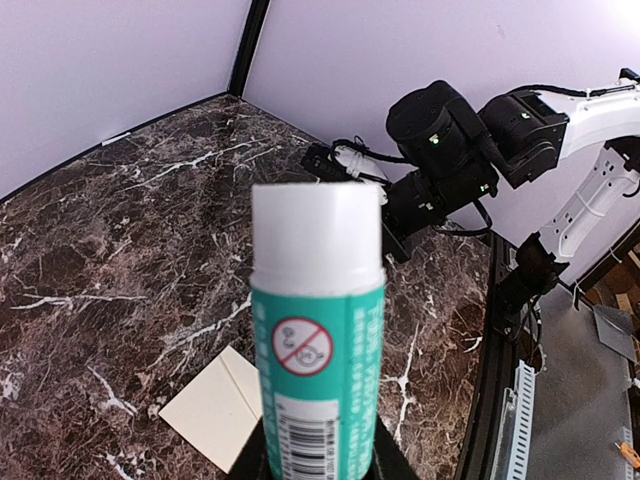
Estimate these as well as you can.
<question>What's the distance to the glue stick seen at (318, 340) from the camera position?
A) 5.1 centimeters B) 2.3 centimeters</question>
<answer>A</answer>
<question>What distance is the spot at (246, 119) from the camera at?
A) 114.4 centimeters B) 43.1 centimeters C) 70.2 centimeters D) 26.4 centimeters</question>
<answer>C</answer>
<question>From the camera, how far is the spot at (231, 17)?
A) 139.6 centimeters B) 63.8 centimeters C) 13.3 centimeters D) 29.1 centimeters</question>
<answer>B</answer>
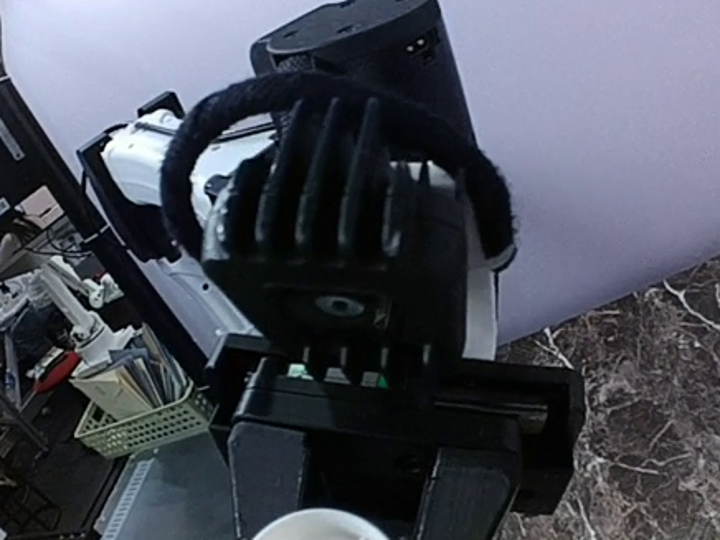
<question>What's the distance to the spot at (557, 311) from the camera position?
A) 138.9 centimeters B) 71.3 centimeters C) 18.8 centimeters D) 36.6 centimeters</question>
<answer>B</answer>
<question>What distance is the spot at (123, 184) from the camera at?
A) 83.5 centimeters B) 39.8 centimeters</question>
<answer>B</answer>
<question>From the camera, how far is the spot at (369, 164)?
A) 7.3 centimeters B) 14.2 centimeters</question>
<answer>A</answer>
